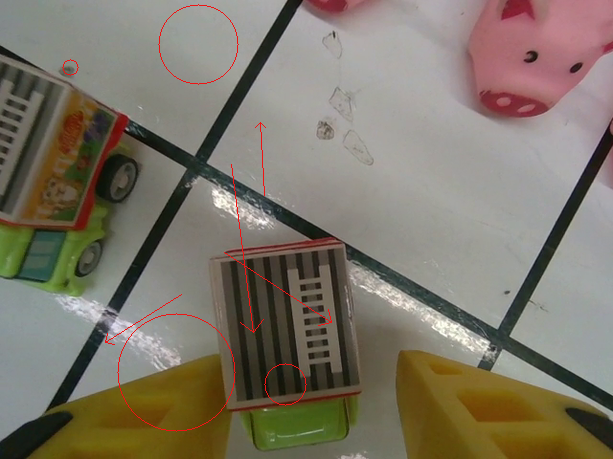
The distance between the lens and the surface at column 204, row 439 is 7.1cm.
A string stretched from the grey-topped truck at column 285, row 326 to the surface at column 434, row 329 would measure 5.6cm.
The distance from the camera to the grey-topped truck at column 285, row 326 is 7.0cm.
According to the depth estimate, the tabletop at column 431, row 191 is 10.9cm from the camera.
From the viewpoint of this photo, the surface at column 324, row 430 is 8.4cm away.
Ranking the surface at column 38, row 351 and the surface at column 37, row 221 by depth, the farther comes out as the surface at column 38, row 351.
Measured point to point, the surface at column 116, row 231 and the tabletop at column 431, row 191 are 9.0cm apart.
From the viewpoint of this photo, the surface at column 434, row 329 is 10.8cm away.
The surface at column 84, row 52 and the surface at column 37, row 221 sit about 6.0cm from each other.
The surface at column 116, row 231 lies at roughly 10.6cm from the camera.
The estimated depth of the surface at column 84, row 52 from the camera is 10.7cm.
